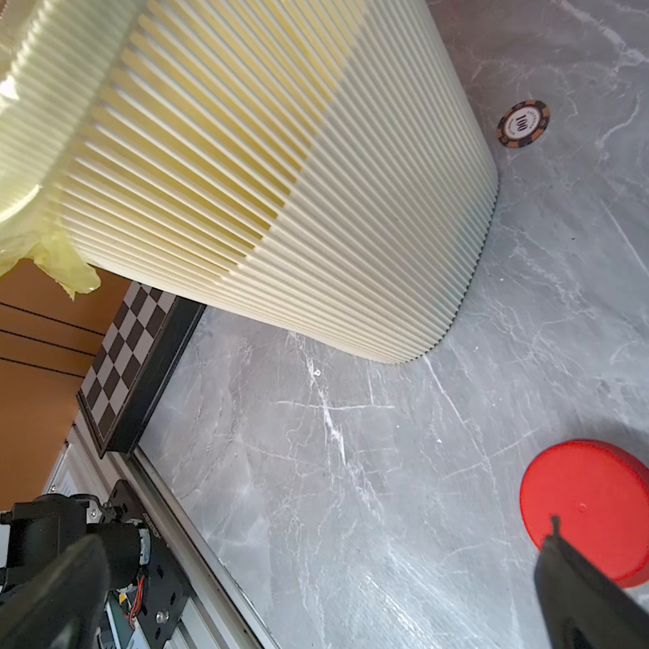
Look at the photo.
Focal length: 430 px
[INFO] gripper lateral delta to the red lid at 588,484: right by 0.142 meters
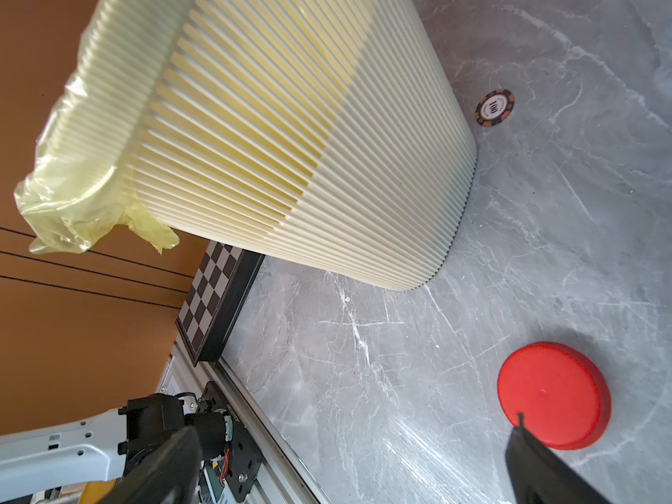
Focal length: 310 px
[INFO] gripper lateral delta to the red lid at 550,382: right by 0.140 meters
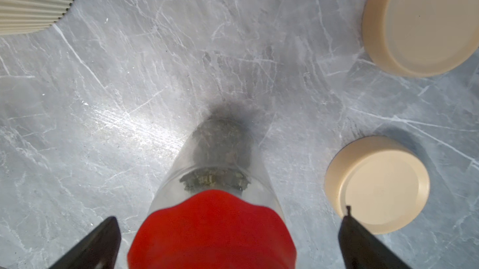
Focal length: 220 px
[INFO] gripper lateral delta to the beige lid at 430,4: right by 0.141 meters
